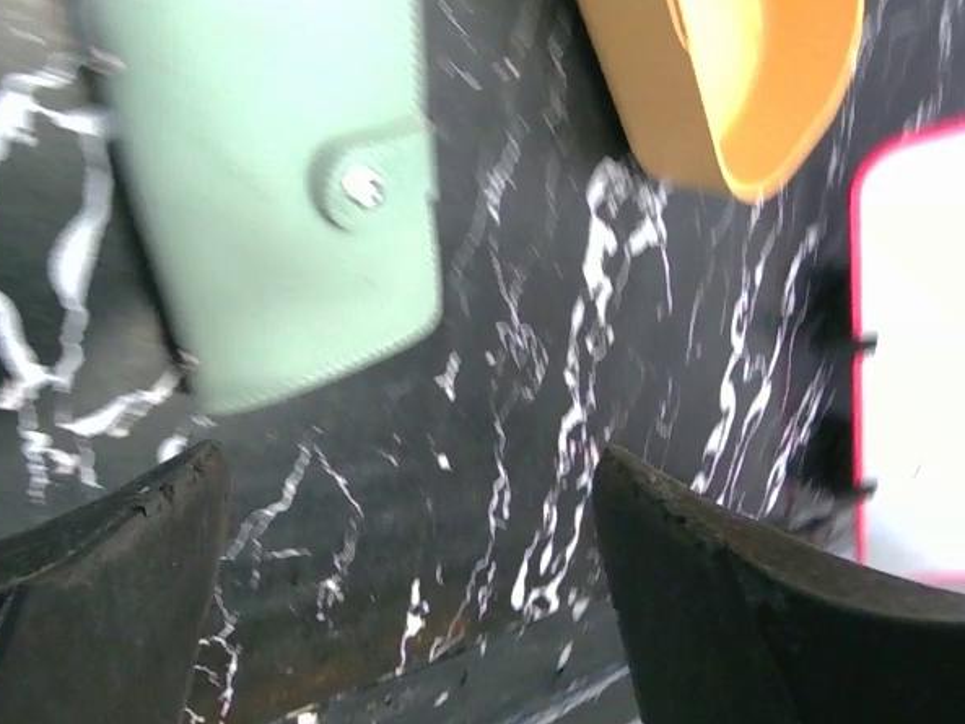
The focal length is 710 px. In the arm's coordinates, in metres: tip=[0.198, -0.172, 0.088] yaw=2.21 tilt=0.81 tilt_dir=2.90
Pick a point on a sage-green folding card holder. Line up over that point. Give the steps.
Sage-green folding card holder: at (267, 80)
Going straight down, the gripper lands at: (281, 371)
Offset right in the picture ≈ 0.000 m
Offset up in the picture ≈ 0.072 m
Picture right, in the arm's axes = (cos(yaw), sin(yaw)) = (cos(2.21), sin(2.21)) = (-0.597, 0.803)
Picture up, in the arm's axes = (-sin(yaw), cos(yaw)) = (-0.803, -0.597)
Move = offset right · picture right + offset up · picture up = 0.000 · (-0.597, 0.803) + 0.072 · (-0.803, -0.597) = (-0.058, -0.043) m
Target = tip + move = (0.198, -0.172) + (-0.058, -0.043) = (0.140, -0.215) m
Length of the move = √((-0.058)² + (-0.043)²) = 0.072 m
Lined up before the move (within 0.02 m)? 0.072 ≥ 0.02, so no
